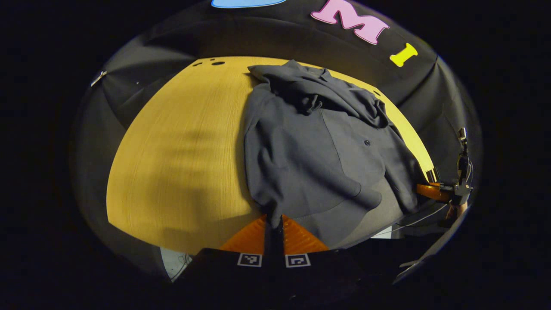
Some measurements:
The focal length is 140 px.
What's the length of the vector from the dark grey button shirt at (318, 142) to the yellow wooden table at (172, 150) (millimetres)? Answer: 225mm
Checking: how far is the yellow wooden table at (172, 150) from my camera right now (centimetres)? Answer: 16.5cm
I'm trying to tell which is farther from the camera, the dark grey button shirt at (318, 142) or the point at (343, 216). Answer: the dark grey button shirt at (318, 142)
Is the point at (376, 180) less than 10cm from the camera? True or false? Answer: false
